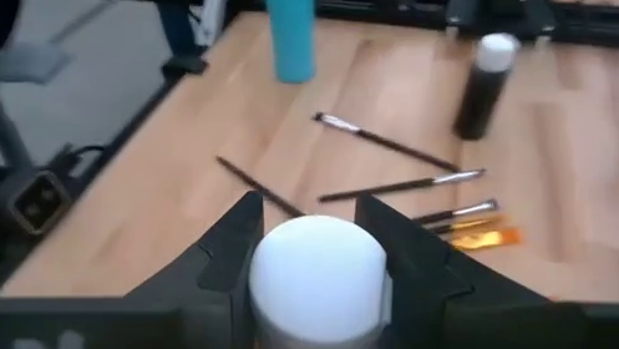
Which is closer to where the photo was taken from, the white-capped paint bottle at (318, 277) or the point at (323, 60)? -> white-capped paint bottle at (318, 277)
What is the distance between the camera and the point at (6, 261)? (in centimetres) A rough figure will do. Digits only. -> 32
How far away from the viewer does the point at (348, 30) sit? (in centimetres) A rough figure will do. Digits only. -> 56
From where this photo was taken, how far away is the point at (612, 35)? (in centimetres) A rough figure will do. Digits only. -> 50
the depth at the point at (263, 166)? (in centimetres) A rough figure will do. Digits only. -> 39
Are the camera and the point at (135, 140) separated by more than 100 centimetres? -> nope
